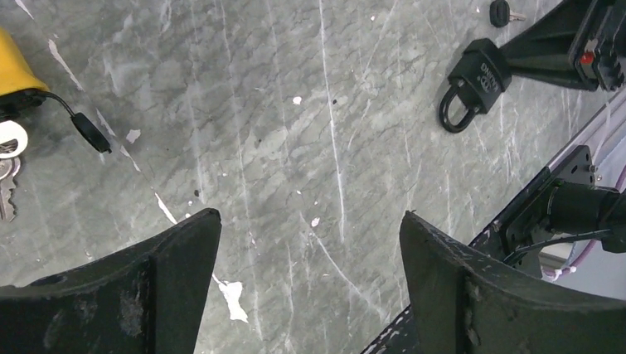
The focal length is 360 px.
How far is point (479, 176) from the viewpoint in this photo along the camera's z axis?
0.377 meters

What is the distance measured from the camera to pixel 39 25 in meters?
0.191

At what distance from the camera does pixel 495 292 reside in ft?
0.221

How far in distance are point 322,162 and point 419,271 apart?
17.3 cm

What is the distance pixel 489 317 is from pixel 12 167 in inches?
9.10

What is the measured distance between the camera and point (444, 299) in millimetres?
93

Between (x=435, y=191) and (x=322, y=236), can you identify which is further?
(x=435, y=191)

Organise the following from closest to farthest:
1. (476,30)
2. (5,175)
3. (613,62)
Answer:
(5,175), (613,62), (476,30)

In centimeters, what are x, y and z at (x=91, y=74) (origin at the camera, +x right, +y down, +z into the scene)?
(-12.5, -5.8, 20.5)

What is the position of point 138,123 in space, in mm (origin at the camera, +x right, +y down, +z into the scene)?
(-105, -33, 219)

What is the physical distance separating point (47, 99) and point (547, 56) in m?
0.373

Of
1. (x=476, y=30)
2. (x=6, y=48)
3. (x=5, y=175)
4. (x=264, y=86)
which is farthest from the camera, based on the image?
(x=476, y=30)

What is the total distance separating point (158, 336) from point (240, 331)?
18.4cm

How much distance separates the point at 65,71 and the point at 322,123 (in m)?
0.165

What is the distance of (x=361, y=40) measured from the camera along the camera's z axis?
0.945 feet

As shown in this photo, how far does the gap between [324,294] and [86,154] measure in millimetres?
199

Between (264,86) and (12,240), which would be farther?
(264,86)

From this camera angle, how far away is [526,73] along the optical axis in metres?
0.338

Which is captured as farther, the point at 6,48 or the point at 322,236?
the point at 322,236

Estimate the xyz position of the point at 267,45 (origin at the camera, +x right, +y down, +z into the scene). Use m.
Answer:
(-0.032, -0.093, 0.251)

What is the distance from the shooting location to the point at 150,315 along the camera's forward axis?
9.1 cm

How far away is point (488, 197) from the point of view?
1.273 ft

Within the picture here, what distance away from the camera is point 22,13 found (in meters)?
0.188
